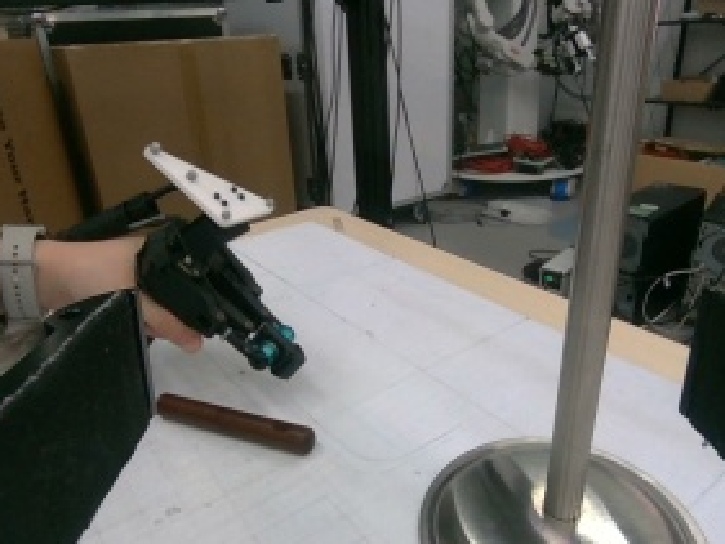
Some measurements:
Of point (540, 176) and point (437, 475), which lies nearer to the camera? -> Point (437, 475).
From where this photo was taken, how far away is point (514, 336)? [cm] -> Around 48.7cm.
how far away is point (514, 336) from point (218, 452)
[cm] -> They're about 26.4cm apart.
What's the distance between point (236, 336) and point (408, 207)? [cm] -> The distance is about 255.9cm.
